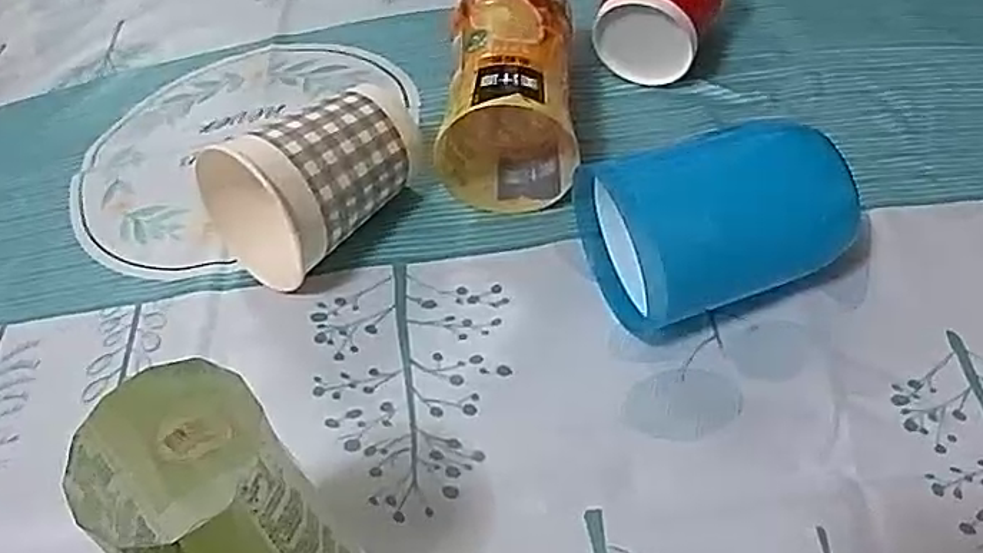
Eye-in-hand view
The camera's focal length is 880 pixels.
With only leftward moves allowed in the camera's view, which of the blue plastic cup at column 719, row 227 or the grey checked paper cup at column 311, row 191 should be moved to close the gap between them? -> the blue plastic cup
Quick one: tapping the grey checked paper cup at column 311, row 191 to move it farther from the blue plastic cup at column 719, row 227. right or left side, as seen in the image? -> right
